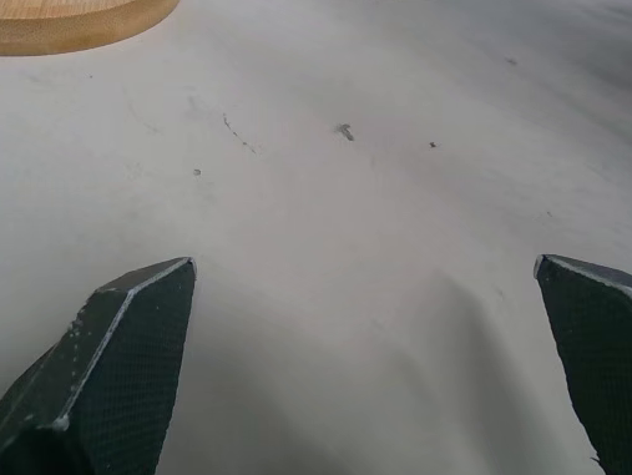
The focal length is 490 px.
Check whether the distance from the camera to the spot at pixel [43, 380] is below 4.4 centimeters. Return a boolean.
false

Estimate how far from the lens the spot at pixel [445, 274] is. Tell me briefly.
Somewhere near 13.4 centimeters.

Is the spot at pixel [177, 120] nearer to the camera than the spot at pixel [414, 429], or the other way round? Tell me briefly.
The spot at pixel [414, 429] is closest.

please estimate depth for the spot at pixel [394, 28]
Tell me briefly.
It's about 22.9 centimeters away.

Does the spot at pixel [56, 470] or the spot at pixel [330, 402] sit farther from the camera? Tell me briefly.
The spot at pixel [330, 402].

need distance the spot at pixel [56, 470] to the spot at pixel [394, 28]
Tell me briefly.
Just about 22.3 centimeters.

